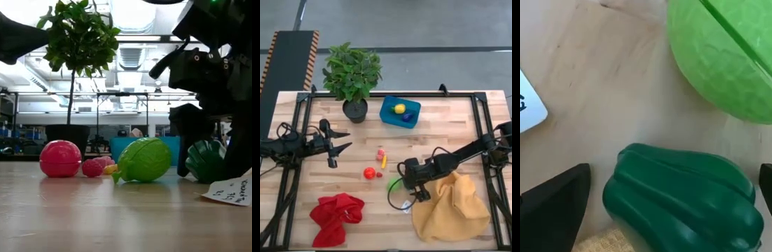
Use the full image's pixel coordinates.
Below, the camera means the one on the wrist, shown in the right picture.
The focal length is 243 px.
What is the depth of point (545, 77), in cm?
11.5
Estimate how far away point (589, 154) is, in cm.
11.1
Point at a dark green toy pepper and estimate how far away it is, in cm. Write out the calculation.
Location: (682, 204)
Endpoints: (604, 205), (754, 205)
Size in pixels = 754 − 604 = 150 px
Physical size ≈ 5.1 cm
Depth = focal length × physical size / size in pixels = 243 × 5.1 / 150 = 8.3 cm
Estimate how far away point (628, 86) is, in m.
0.116
